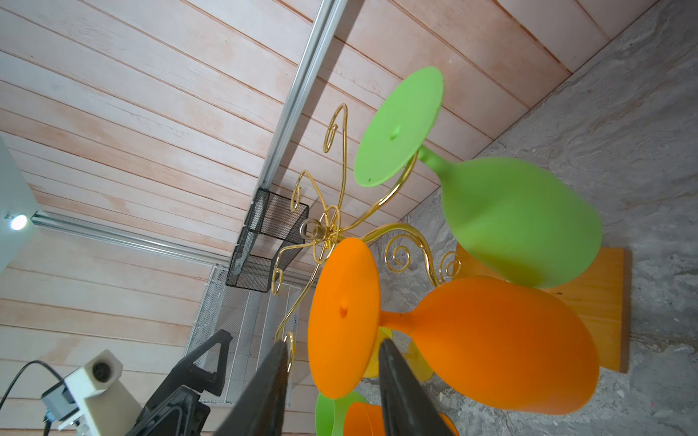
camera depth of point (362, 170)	164 mm
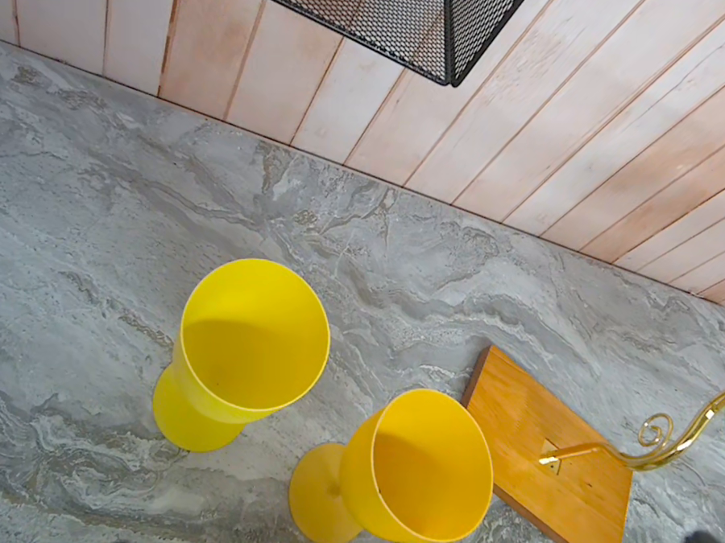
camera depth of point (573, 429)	569 mm
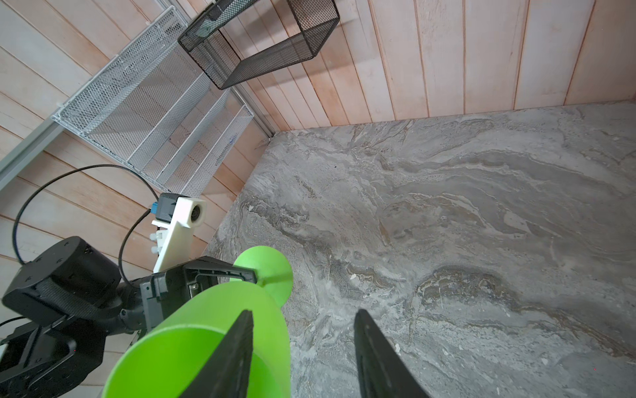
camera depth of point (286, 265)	253 mm
